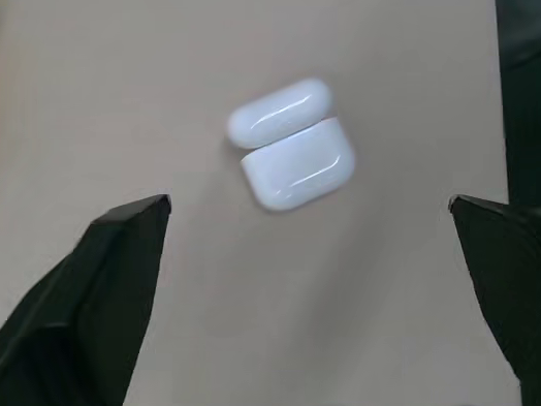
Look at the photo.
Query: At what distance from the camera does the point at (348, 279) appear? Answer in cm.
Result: About 18 cm.
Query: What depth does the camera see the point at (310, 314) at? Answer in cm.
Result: Roughly 18 cm.
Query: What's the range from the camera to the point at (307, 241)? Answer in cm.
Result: Its depth is about 19 cm.
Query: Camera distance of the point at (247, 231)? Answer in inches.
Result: Close to 7 in.
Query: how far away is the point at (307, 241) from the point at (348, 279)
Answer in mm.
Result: Roughly 25 mm in a straight line.
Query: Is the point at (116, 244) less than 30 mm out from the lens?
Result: nope
